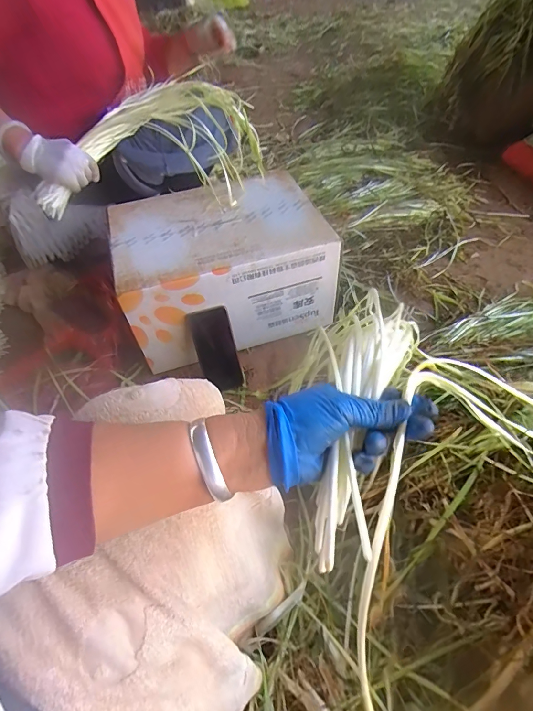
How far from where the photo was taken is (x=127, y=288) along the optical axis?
68.0 centimetres

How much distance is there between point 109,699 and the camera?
0.256 m

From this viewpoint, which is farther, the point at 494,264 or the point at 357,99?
the point at 357,99

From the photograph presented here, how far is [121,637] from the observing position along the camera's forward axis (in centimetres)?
27.1

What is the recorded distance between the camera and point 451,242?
1.097 metres

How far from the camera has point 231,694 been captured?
36.6 cm

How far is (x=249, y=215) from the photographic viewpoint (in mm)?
813

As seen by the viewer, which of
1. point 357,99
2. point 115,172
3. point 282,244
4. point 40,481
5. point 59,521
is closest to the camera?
point 40,481

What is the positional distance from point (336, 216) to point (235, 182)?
342mm

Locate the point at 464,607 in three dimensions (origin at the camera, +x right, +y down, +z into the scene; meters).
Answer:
(0.233, 0.295, 0.447)

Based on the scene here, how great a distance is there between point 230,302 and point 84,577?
1.812ft

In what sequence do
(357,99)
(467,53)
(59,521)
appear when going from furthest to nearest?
(357,99)
(467,53)
(59,521)

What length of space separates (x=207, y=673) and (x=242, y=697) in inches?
3.14

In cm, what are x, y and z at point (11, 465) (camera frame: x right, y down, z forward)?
(-15.1, 6.5, 22.5)

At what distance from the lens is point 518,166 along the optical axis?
1.322m

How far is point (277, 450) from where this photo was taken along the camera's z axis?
0.254 metres

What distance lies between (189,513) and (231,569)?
0.371ft

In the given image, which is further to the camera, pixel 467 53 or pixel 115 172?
pixel 467 53

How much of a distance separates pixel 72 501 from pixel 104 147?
781 millimetres

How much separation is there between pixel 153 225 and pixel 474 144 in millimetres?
1382

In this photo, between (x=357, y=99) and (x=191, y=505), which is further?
(x=357, y=99)

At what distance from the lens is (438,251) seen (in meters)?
1.078

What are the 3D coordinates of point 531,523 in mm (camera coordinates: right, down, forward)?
(290, 184, 417)
